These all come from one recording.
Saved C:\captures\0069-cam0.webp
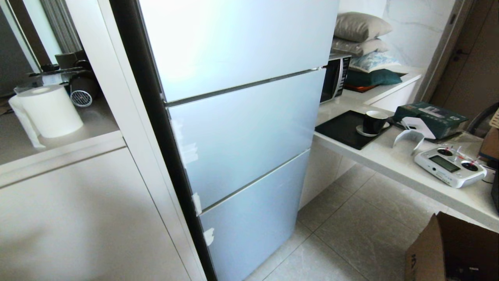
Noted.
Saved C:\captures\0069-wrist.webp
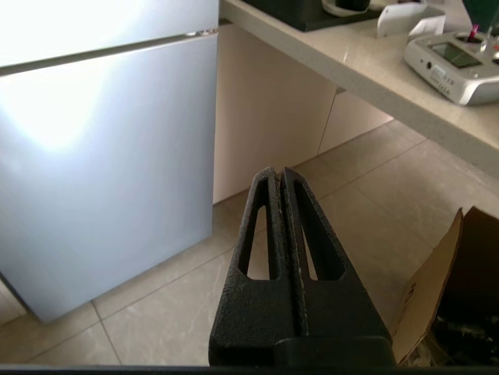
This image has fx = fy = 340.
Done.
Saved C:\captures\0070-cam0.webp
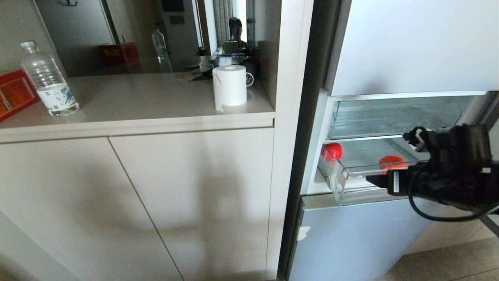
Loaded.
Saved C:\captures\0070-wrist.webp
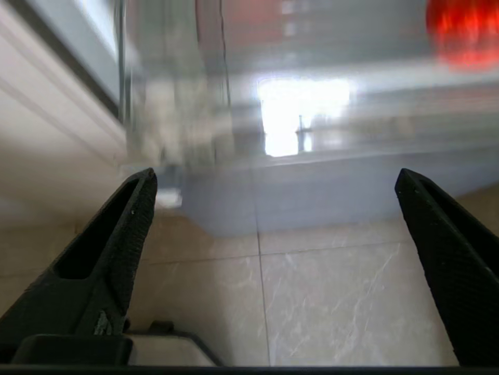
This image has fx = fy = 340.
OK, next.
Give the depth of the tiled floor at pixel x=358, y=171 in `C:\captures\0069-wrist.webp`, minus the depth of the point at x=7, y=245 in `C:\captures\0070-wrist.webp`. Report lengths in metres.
0.60 m
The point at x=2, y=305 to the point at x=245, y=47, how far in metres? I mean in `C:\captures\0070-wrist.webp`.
1.27 m
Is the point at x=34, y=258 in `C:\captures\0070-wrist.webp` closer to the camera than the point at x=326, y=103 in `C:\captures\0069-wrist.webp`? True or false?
true
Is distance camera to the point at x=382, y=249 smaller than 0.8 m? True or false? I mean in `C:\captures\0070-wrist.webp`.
false
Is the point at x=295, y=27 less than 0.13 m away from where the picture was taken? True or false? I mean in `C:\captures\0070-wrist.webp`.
false
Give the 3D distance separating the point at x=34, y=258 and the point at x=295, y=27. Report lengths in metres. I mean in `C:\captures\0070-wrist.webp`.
1.18 m
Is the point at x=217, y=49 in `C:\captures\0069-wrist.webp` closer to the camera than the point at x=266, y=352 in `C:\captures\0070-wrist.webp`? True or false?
true
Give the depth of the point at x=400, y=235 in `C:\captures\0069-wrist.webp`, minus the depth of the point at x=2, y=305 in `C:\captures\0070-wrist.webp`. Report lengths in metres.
0.33 m
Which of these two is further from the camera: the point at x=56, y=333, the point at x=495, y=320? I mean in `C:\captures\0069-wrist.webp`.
the point at x=495, y=320
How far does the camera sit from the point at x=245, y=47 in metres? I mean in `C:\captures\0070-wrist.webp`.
0.33 m
